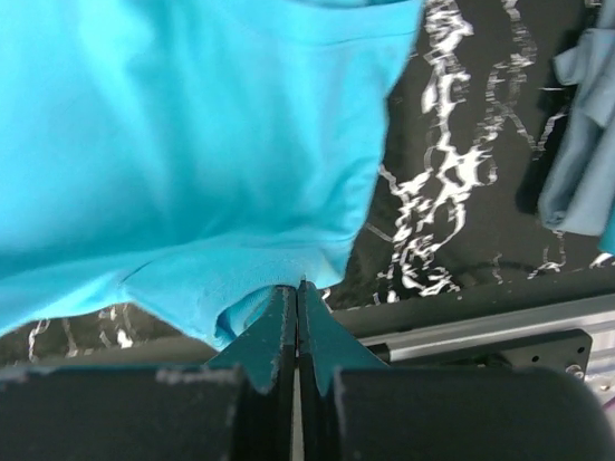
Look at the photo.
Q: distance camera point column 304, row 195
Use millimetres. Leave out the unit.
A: 249
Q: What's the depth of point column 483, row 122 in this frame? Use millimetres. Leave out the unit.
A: 277
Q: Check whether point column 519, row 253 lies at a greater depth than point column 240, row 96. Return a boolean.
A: true
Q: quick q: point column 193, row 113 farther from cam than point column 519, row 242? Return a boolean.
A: false
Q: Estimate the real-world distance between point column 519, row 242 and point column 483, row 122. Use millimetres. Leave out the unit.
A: 97
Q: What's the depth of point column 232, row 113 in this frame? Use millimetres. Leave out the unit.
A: 233
